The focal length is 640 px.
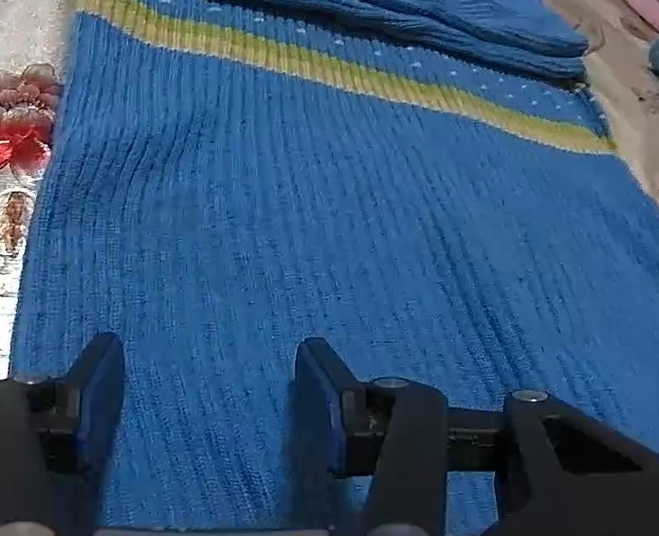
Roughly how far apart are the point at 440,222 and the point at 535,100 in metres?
0.17

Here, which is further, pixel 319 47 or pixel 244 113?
pixel 319 47

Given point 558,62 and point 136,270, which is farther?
point 558,62

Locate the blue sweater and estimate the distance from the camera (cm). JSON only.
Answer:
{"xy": [290, 224], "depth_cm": 21.2}

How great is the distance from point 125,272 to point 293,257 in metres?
0.06

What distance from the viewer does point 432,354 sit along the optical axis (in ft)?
0.67

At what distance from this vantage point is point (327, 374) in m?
0.13

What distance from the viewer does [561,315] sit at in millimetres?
242

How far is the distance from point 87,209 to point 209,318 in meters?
0.05

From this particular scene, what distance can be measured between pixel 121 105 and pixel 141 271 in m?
0.07

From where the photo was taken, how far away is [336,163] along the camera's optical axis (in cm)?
24.6

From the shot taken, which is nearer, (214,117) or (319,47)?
(214,117)

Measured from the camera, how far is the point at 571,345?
0.23m

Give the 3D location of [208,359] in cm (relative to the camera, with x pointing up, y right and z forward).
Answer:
(-2.5, -3.2, 17.1)

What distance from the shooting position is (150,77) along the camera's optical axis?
0.765ft

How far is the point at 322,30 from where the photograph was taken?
0.982 feet

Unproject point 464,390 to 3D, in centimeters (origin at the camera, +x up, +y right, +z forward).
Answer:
(-3.9, 4.4, 20.1)

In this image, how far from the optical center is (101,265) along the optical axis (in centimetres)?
17.0
